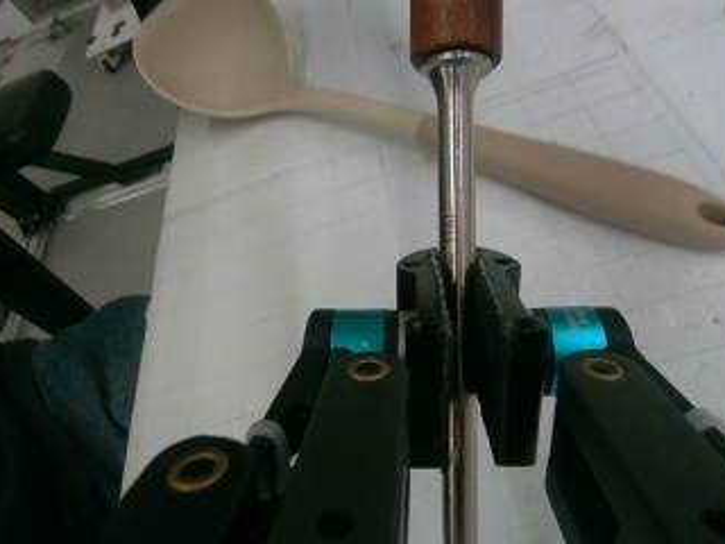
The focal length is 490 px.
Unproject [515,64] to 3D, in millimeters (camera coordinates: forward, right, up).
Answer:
(242, 78, 105)

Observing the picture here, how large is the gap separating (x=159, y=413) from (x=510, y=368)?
0.562 ft

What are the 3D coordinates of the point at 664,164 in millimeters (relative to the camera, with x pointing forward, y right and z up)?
(182, 118, 42)

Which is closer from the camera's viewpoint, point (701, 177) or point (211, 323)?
point (701, 177)

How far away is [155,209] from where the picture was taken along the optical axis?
4.637 ft

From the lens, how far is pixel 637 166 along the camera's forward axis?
0.17 m

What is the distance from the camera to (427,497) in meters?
0.15

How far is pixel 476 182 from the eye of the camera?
0.21m

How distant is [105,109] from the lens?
1817 millimetres

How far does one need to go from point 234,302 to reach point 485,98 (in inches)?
6.02

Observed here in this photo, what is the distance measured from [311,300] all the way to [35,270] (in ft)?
1.31

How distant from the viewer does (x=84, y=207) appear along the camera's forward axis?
1.54 metres

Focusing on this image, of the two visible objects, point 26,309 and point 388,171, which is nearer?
point 388,171

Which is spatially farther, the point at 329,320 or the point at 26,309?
the point at 26,309

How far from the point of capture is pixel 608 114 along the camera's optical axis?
205 mm

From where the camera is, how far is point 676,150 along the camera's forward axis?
18.3 centimetres

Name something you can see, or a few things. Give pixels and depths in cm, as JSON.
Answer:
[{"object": "wooden-handled metal spatula", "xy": [456, 191], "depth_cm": 9.8}]

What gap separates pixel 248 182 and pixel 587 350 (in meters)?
0.22
